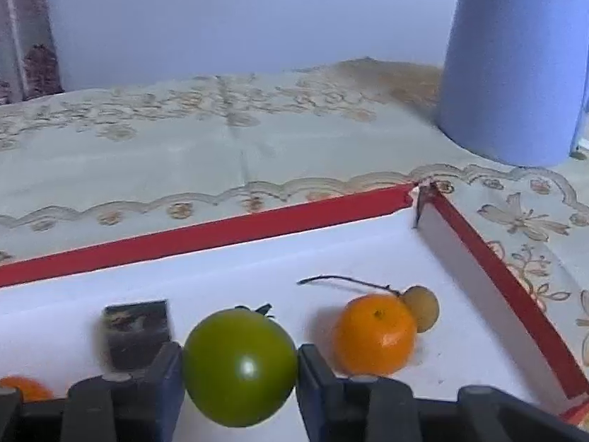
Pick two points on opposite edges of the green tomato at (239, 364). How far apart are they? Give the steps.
Physical size ≈ 3.3 cm
Opposite edges: (236, 307), (244, 427)
Size in the image = √((244 - 236)² + (427 - 307)²) = 120 px
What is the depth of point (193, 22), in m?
1.110
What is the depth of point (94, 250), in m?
0.300
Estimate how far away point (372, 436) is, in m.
0.079
